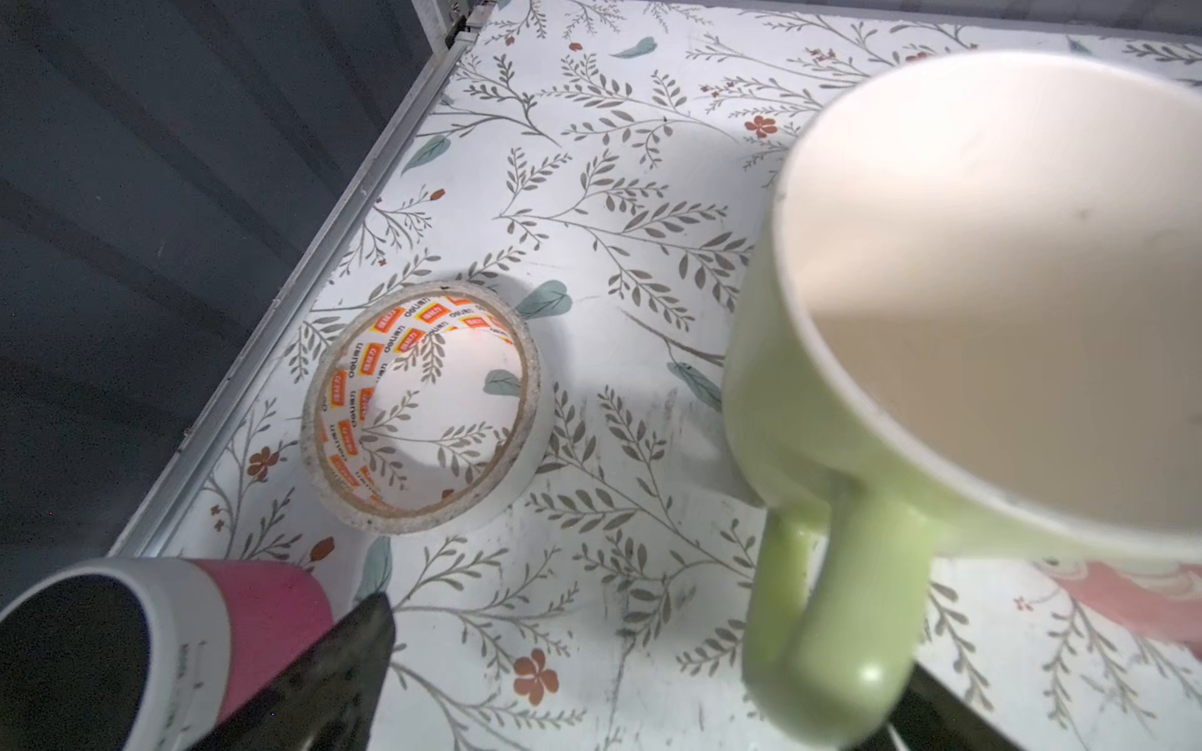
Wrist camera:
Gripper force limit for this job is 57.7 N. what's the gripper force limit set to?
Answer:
57.7 N
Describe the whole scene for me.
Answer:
A light green mug with a cream interior is close to the camera on the right, above a white surface printed with leafy branches and red flowers. A roll of tape lies flat left of the mug, and a pink-and-white cylinder with a dark end is at the lower left. Dark ridged panels border the surface, and dark gripper parts show at the bottom edge.
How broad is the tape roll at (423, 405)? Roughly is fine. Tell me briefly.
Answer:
Somewhere near 9 cm.
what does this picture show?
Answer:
A close wrist-camera view of a green mug, with a tape roll and a pink-and-white cylinder nearby on a floral-patterned surface.
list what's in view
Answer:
A green mug, a tape roll, a pink-and-white cylinder, a pink item partly hidden behind the mug, a floral-patterned surface, dark panels and dark gripper parts.
